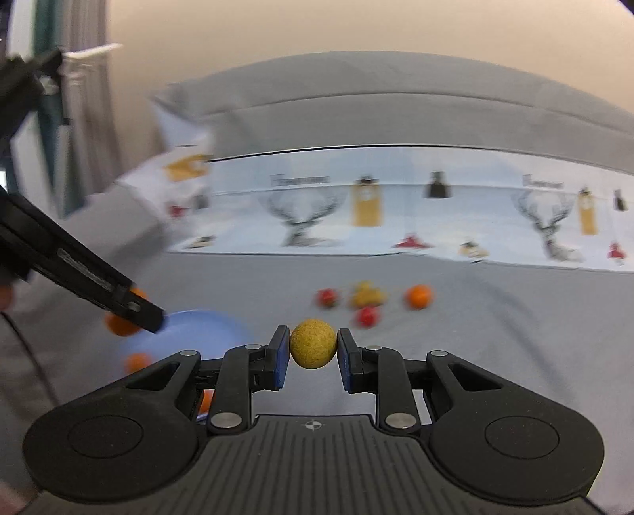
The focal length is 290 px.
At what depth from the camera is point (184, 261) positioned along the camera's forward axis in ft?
1.930

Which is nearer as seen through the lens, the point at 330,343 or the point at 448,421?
the point at 448,421

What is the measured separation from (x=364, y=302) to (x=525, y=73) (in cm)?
67.9

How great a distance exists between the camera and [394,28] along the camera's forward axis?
57.5cm

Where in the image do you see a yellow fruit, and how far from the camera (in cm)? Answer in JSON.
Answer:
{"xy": [312, 344], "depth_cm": 12.4}

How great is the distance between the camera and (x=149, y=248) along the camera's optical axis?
1.787 feet

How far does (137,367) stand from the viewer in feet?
1.006

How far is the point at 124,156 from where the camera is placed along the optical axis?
3.047 ft

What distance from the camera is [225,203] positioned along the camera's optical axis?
71.3 centimetres

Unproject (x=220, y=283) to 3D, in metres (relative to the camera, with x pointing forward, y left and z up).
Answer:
(0.515, 0.169, -0.033)

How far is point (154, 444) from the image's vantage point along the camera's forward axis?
0.146ft

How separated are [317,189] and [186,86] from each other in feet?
1.540

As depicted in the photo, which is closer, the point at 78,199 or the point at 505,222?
the point at 505,222

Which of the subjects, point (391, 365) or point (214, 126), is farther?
point (214, 126)

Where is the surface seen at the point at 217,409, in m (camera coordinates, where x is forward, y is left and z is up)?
(0.061, 0.023, -0.034)

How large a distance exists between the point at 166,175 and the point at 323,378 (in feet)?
1.902

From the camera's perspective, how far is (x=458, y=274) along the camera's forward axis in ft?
1.591

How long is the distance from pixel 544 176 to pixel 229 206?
784 mm
